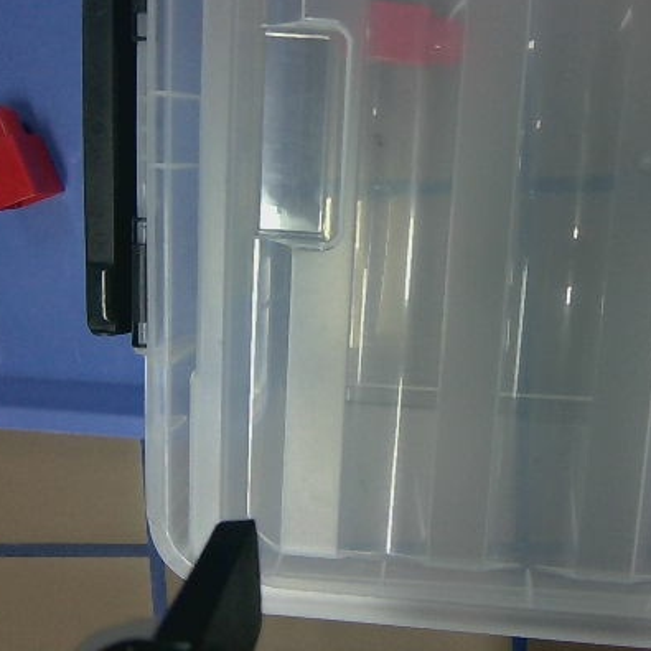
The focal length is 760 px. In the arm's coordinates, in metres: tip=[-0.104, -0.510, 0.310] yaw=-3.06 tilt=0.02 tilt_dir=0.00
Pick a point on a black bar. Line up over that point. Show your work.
Black bar: at (107, 124)
Spot straight below the gripper: (462, 296)
Gap right in the picture ~ -0.143 m
Gap up in the picture ~ 0.096 m
Picture right, in the arm's axes = (cos(yaw), sin(yaw)) = (cos(-3.06), sin(-3.06)) = (-0.997, -0.082)
Picture up, in the arm's axes = (-sin(yaw), cos(yaw)) = (0.082, -0.997)
Move = gap right * picture right + gap up * picture up = -0.143 * (-0.997, -0.082) + 0.096 * (0.082, -0.997) = (0.150, -0.084) m
Target = tip + move = (-0.104, -0.510) + (0.150, -0.084) = (0.046, -0.594) m
Length of the move = sqrt(0.150**2 + (-0.084)**2) = 0.172 m
Lined up to begin with (within 0.02 m)? 0.172 >= 0.02, so no
